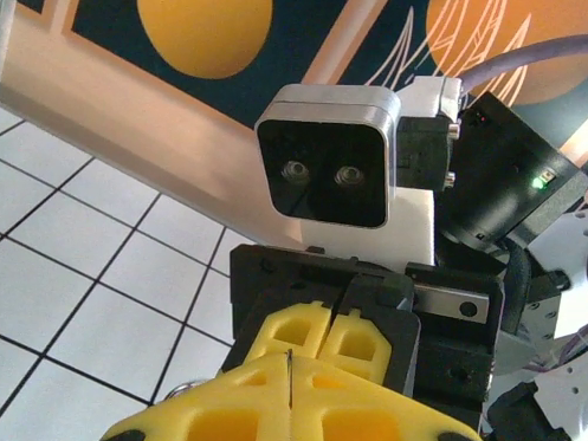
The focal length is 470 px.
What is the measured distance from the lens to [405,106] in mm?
153

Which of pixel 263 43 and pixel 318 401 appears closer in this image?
pixel 318 401

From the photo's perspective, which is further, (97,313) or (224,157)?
(224,157)

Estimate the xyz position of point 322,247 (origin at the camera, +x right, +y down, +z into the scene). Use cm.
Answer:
(1.1, 1.1, 19.2)

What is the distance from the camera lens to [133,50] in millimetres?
628

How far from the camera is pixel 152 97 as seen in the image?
0.66 metres

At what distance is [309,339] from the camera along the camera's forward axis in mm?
142

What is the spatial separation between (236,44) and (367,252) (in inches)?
19.83

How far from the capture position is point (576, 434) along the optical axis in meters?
0.41

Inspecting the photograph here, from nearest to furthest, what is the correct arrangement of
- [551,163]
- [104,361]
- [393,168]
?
[393,168] < [551,163] < [104,361]

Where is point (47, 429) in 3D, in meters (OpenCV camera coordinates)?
(-0.186, 0.158, 0.349)

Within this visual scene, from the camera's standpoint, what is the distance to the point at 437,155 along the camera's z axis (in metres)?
0.15

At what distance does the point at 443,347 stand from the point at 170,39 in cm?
57.5

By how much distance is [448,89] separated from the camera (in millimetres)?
161

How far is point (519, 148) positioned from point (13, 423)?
0.38m

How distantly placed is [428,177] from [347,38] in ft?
1.63

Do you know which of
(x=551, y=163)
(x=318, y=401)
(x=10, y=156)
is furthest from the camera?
(x=10, y=156)

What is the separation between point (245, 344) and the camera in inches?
5.64

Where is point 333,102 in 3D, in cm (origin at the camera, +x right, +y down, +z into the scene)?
(1.2, -3.6, 14.3)

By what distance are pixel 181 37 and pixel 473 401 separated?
58.2cm

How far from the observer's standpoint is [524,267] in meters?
0.25

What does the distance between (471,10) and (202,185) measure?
1.445 ft

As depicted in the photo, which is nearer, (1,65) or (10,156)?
(10,156)
